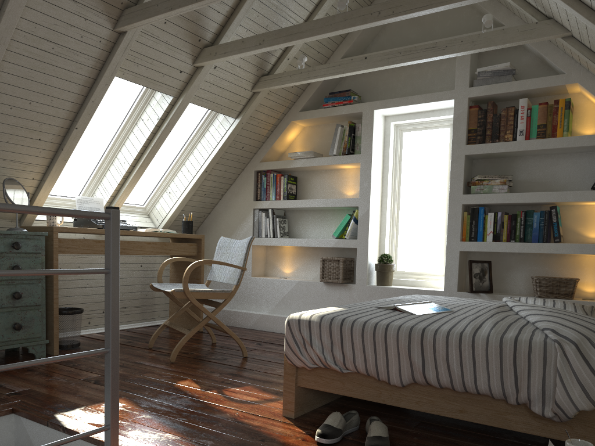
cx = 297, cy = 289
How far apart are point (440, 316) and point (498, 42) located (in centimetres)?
177

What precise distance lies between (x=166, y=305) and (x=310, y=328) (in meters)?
2.92

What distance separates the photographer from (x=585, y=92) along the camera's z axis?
3157mm

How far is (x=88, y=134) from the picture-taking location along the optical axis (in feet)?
11.8

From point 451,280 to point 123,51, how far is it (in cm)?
252

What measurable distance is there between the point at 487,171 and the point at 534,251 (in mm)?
700

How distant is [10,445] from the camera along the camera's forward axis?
2183 millimetres

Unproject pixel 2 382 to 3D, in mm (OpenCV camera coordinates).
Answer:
(-1472, 465, 2551)

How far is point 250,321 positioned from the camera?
4.49m

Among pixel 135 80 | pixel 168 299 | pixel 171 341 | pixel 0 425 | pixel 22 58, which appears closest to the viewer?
pixel 0 425

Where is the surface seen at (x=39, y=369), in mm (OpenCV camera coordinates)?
(-1437, 447, 2843)

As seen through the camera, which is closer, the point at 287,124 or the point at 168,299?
the point at 287,124

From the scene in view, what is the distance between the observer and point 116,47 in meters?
2.86

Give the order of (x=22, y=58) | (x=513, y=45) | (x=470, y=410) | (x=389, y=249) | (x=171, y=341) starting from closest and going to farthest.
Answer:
(x=470, y=410) < (x=22, y=58) < (x=513, y=45) < (x=171, y=341) < (x=389, y=249)

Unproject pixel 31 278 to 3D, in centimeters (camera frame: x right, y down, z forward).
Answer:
(-157, -6, 301)

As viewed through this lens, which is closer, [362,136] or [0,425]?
[0,425]

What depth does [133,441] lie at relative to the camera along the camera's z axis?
6.07ft

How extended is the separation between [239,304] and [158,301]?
2.35ft

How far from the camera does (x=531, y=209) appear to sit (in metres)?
3.46

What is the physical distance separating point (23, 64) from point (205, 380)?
1904 millimetres

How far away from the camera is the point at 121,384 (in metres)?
2.59

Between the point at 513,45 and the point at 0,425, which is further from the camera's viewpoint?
the point at 513,45

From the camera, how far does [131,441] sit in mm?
1849
